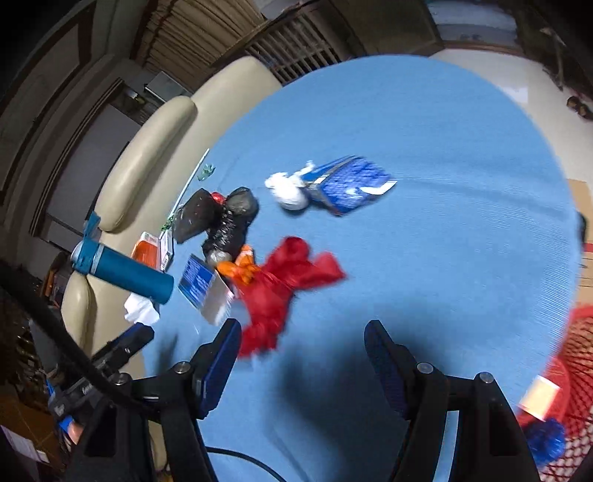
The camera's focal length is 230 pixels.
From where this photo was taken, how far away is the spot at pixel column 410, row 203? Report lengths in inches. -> Around 7.4 inches.
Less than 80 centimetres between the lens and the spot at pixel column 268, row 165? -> Yes.
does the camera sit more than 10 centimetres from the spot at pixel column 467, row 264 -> Yes.
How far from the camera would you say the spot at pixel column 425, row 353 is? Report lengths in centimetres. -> Around 13.5 centimetres.
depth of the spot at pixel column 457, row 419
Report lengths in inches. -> Around 3.9 inches.
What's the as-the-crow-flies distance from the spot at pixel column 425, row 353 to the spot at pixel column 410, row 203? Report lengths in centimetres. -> Around 13.0 centimetres.
